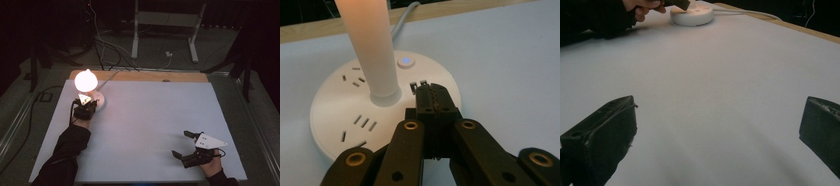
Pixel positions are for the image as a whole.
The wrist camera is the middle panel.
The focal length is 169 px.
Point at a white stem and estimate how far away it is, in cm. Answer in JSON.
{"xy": [373, 49], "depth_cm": 9.0}
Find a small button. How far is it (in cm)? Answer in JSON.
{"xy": [405, 61], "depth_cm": 15.3}
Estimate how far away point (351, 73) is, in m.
0.149
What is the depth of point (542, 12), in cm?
26.3
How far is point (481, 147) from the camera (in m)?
0.060
